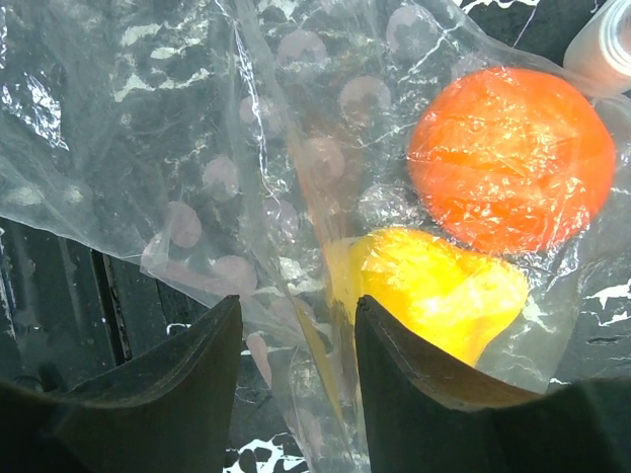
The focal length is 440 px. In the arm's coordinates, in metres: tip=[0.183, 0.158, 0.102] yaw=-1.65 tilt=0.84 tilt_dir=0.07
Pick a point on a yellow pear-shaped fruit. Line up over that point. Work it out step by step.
Yellow pear-shaped fruit: pixel (452, 291)
Going straight down, the gripper lands at: (324, 274)
Offset right in the picture ≈ 0.058 m
Offset up in the picture ≈ -0.001 m
Picture right, in the arm's axes = (cos(yaw), sin(yaw)) = (cos(-1.65), sin(-1.65)) = (-0.079, -0.997)
Picture up, in the arm's axes = (-sin(yaw), cos(yaw)) = (0.997, -0.079)
Move = offset right * picture right + offset up * picture up = 0.058 * (-0.079, -0.997) + (-0.001) * (0.997, -0.079) = (-0.006, -0.058) m
Target = tip + move = (0.183, 0.158) + (-0.006, -0.058) = (0.177, 0.100) m
Distance to move = sqrt((-0.006)^2 + (-0.058)^2) = 0.058 m
Already lined up (within 0.02 m)? 0.058 >= 0.02, so no
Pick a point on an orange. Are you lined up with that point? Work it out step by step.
Orange: pixel (511, 151)
Going straight down, the gripper lands at: (324, 274)
Offset right in the picture ≈ 0.080 m
Offset up in the picture ≈ 0.055 m
Picture right, in the arm's axes = (cos(yaw), sin(yaw)) = (cos(-1.65), sin(-1.65)) = (-0.079, -0.997)
Picture up, in the arm's axes = (-sin(yaw), cos(yaw)) = (0.997, -0.079)
Move = offset right * picture right + offset up * picture up = 0.080 * (-0.079, -0.997) + 0.055 * (0.997, -0.079) = (0.049, -0.084) m
Target = tip + move = (0.183, 0.158) + (0.049, -0.084) = (0.232, 0.074) m
Distance to move = sqrt(0.049^2 + (-0.084)^2) = 0.097 m
Lined up (within 0.02 m)? 0.097 >= 0.02, so no
